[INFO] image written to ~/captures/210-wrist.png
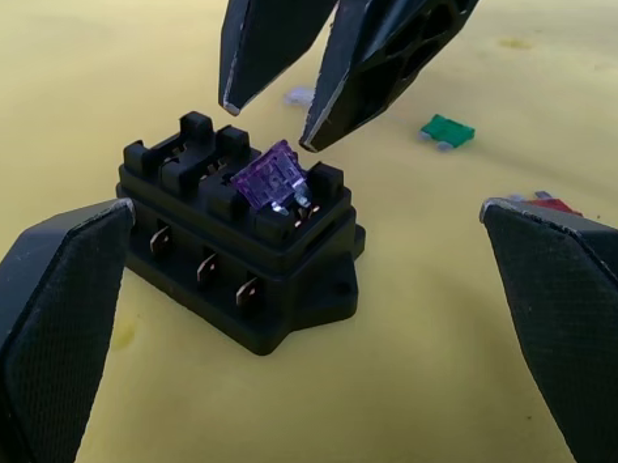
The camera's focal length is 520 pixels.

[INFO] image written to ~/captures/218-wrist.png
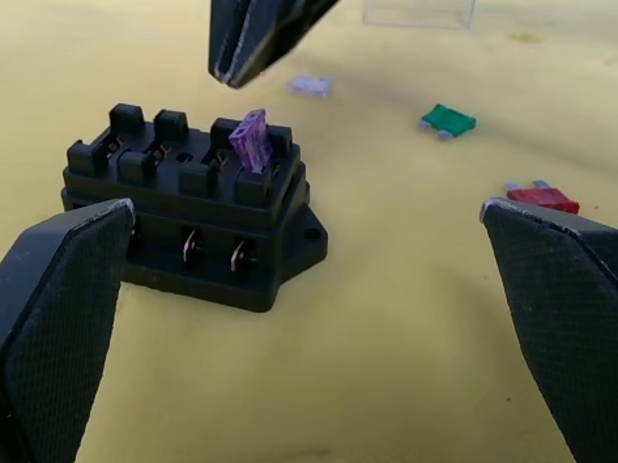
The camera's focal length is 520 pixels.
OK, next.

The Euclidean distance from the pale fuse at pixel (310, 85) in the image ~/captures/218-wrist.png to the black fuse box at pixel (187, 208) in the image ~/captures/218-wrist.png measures 0.123 m.
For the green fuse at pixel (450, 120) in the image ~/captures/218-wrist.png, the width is 0.018 m.
